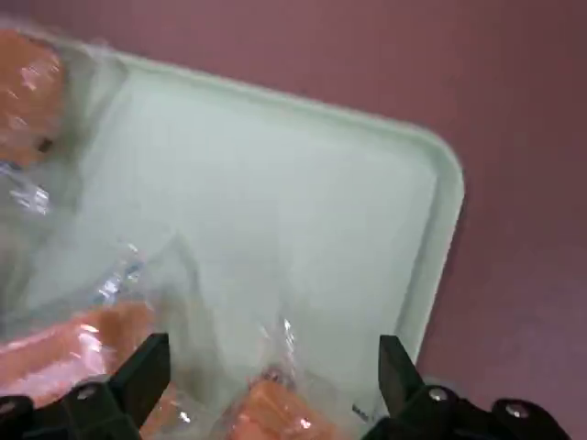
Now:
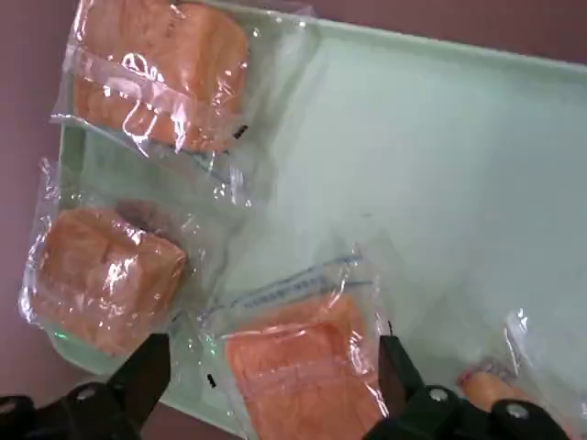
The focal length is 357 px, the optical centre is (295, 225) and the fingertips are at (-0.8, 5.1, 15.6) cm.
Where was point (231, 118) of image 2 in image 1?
[34, 132]
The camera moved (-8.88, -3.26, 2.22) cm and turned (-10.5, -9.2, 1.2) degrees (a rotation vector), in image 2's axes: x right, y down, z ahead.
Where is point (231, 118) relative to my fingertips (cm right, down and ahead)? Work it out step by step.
In image 1: (34, 132)
Lens distortion: small
Without the rotation = (34, 132) rotated by (10.5, 9.2, -1.2) degrees = (98, 76)
Parallax in x = 98 - 231 = -133 px
Pixels from centre = 98 - 295 = -197 px
Depth = (focal length × move right - pixels from centre × move ahead) / parallax = (357 × (-8.88) - (-197) × 2.22) / (-133) = (-3170.16 - (-437.34)) / (-133) = -2732.82 / (-133) = 20.5 cm
Right of the camera = (x - centre x) × depth / focal length = (231 - 295) × 20.5 / 357 = -3.7 cm
Down from the camera = (y - centre y) × depth / focal length = (118 - 225) × 20.5 / 357 = -6.1 cm
From the fingertips = (right, down, depth) - fingertips = (-3.7, -6.1, 20.5) - (-0.8, 5.1, 15.6) = (-2.9, -11.2, 4.9) cm
Between the fingers? no
